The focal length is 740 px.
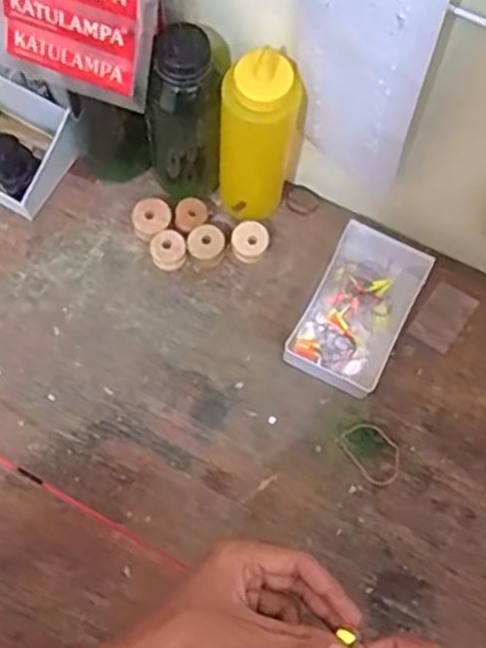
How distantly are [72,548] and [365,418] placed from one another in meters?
0.27

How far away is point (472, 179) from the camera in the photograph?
0.57 m

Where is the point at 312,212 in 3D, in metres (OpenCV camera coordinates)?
(0.065, -0.105, 0.703)

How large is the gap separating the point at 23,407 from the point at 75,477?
0.253 feet

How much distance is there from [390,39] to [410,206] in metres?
0.22

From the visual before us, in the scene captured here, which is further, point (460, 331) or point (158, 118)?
point (460, 331)

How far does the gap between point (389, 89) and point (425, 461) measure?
0.32 m

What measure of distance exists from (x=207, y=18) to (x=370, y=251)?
245mm

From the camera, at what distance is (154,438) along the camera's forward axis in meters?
0.64

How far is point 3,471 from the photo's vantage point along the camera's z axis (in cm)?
62.2

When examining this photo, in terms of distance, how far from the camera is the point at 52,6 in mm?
503

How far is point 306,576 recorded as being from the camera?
43.9 cm

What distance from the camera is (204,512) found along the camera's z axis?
0.62 meters

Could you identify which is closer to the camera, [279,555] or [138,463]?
[279,555]

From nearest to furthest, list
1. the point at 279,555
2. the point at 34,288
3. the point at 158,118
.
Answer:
the point at 279,555, the point at 158,118, the point at 34,288

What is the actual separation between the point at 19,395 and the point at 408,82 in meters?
0.41

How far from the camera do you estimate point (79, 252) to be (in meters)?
0.68

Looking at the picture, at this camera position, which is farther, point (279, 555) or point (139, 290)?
point (139, 290)

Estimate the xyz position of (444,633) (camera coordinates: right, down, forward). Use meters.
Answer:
(0.163, 0.252, 0.599)

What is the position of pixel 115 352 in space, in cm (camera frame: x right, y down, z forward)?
(-11.3, 2.5, 65.5)

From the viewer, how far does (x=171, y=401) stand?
645 millimetres

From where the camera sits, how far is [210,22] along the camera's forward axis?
0.56 metres

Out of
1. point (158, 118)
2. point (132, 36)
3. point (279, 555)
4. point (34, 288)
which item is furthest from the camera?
point (34, 288)
